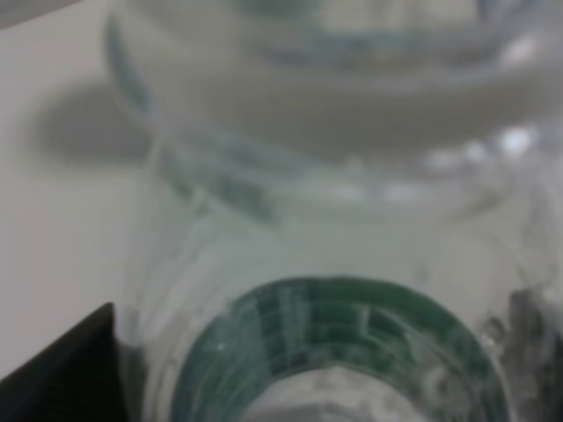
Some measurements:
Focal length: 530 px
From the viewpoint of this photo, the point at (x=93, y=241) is 19.4 cm away.
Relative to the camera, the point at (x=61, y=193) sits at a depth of 21.2 cm.
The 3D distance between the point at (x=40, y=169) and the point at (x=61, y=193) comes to 2.0 cm.
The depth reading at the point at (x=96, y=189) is 21.4 cm.
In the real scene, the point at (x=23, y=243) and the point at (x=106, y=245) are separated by 2.9 cm, point to point.
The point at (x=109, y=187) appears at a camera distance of 21.5 cm.
